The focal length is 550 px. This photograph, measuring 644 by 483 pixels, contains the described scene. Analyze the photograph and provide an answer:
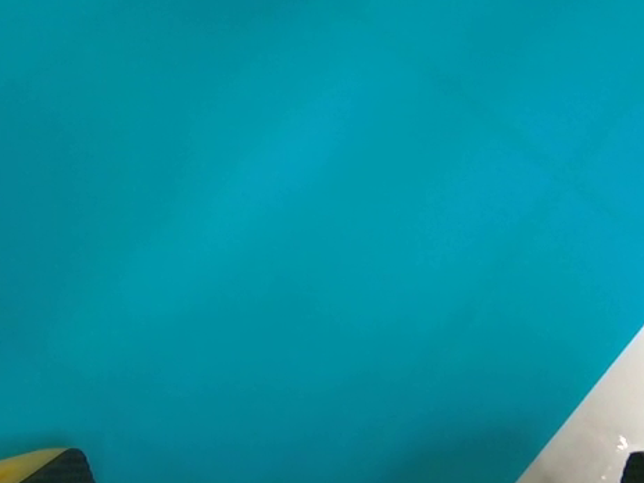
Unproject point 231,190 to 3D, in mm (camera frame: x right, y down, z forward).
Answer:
(-18, -10, 114)

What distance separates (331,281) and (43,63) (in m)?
0.077

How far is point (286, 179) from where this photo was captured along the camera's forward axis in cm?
11.6

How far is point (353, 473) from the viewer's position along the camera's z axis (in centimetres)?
9.9

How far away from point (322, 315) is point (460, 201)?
0.128 feet

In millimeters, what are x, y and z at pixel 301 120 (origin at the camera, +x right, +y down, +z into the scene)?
(-4, -26, 121)

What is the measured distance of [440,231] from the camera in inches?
4.54

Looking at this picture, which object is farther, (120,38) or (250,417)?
(120,38)

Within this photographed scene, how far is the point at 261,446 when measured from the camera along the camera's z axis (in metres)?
0.099

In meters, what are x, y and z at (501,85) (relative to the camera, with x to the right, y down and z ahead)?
(0.042, -0.036, 0.128)

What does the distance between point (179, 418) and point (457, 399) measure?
2.07 inches

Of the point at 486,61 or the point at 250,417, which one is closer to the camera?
the point at 250,417

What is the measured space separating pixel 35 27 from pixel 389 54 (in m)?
0.077

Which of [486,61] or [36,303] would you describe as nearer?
[36,303]

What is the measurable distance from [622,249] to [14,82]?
135 mm

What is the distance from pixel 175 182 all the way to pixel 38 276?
0.032 meters

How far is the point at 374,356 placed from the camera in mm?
106

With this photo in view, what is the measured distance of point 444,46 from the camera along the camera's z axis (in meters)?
0.130

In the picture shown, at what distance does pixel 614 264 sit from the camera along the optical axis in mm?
116

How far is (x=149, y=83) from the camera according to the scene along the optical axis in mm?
121

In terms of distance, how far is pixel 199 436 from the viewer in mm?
99
